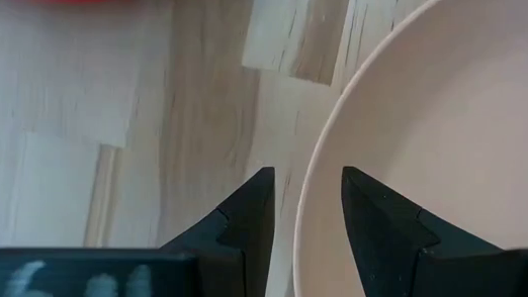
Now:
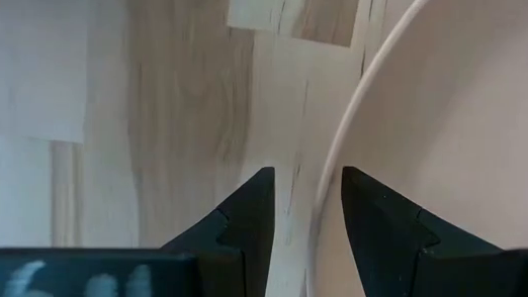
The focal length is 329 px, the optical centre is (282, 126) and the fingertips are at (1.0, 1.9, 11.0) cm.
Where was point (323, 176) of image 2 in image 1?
[305, 183]
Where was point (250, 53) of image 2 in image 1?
[257, 87]
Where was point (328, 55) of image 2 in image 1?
[314, 91]
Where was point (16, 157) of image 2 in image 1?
[70, 157]
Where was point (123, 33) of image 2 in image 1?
[165, 68]
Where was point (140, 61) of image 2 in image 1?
[174, 88]
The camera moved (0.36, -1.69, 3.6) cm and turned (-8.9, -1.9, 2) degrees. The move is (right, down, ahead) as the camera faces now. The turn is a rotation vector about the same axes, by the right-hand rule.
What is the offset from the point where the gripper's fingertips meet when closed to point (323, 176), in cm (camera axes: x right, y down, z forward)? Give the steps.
In image 1: (305, 183)
Lens distortion: small
Without the rotation = (305, 183) rotated by (8.9, 1.9, -2) degrees = (317, 130)
Parallax in y = 130 - 176 = -46 px
Pixels from centre = 130 - 126 = 4 px
Depth = (focal length * move down - pixels from centre * move ahead) / parallax = (329 * (-1.69) - 4 * 3.6) / (-46) = (-556.01 - 14.4) / (-46) = -570.41 / (-46) = 12.4 cm
Right of the camera = (x - centre x) * depth / focal length = (323 - 282) * 12.4 / 329 = 1.5 cm
Down from the camera = (y - centre y) * depth / focal length = (176 - 126) * 12.4 / 329 = 1.9 cm
Offset = (right, down, depth) - fingertips = (1.5, 1.9, 12.4) - (1.0, 1.9, 11.0) = (0.5, 0.0, 1.4) cm
Between the fingers? maybe
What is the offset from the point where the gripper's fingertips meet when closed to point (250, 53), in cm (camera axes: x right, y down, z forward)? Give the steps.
In image 1: (257, 87)
Lens distortion: small
Without the rotation = (257, 87) rotated by (8.9, 1.9, -2) degrees = (265, 35)
Parallax in y = 35 - 53 = -18 px
Pixels from centre = 35 - 126 = -91 px
Depth = (focal length * move down - pixels from centre * move ahead) / parallax = (329 * (-1.69) - (-91) * 3.6) / (-18) = (-556.01 - (-327.6)) / (-18) = -228.41 / (-18) = 12.7 cm
Right of the camera = (x - centre x) * depth / focal length = (250 - 282) * 12.7 / 329 = -1.2 cm
Down from the camera = (y - centre y) * depth / focal length = (53 - 126) * 12.7 / 329 = -2.8 cm
Offset = (right, down, depth) - fingertips = (-1.2, -2.8, 12.7) - (1.0, 1.9, 11.0) = (-2.2, -4.7, 1.7) cm
Between the fingers? no
